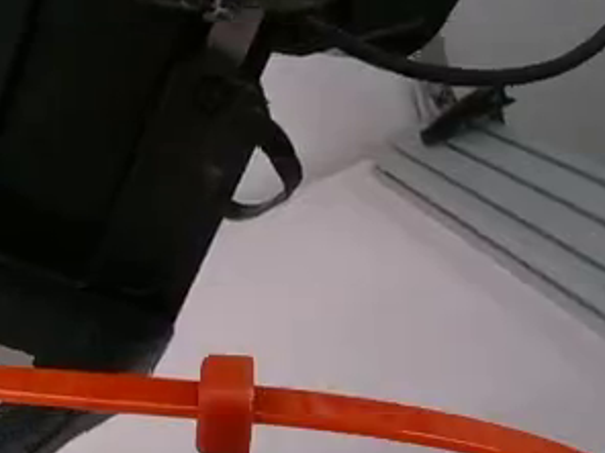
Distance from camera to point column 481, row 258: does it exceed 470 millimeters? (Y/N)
Y
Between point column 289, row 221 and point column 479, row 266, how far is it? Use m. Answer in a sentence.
The straight-line distance between point column 479, row 266 and point column 289, row 221 is 0.255 meters.
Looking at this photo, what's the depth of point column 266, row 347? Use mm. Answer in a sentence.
Measured from the camera, point column 266, row 347 is 684 millimeters away.
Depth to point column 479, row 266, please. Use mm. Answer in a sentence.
Along the camera's viewing axis, point column 479, row 266 is 701 millimeters out.
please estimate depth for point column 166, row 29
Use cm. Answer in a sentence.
Along the camera's viewing axis, point column 166, row 29 is 15.1 centimeters out.
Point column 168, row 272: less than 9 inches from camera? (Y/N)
Y
